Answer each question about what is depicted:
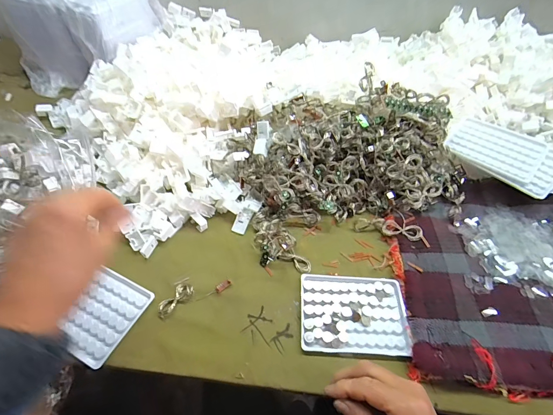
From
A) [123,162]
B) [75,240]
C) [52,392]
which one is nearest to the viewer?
[75,240]

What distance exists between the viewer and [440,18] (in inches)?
24.03

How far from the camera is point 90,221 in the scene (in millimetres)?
247

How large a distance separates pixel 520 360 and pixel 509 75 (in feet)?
1.678

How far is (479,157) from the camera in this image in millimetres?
477

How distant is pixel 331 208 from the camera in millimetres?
436

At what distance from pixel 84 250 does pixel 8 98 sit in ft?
1.905

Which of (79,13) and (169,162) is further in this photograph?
(79,13)

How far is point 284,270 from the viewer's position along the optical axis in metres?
0.413

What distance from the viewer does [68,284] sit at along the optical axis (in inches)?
8.97

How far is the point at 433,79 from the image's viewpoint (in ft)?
1.749

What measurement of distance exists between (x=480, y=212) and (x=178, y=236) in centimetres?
45.0

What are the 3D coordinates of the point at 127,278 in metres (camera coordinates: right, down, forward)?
(-0.190, 0.090, 0.390)

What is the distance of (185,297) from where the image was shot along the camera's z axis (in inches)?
14.96

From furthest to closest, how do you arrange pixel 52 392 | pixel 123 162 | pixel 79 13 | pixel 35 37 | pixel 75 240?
pixel 35 37, pixel 79 13, pixel 123 162, pixel 52 392, pixel 75 240

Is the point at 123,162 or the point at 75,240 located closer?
the point at 75,240

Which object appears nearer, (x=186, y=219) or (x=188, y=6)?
(x=186, y=219)

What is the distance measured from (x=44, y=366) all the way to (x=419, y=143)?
50.1 cm

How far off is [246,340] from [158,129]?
326 mm

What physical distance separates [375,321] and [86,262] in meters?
0.316

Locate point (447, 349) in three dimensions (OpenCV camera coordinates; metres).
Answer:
(0.193, 0.160, 0.346)

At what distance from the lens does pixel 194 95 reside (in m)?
0.462

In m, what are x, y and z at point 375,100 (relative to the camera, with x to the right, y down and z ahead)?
(0.156, -0.170, 0.486)
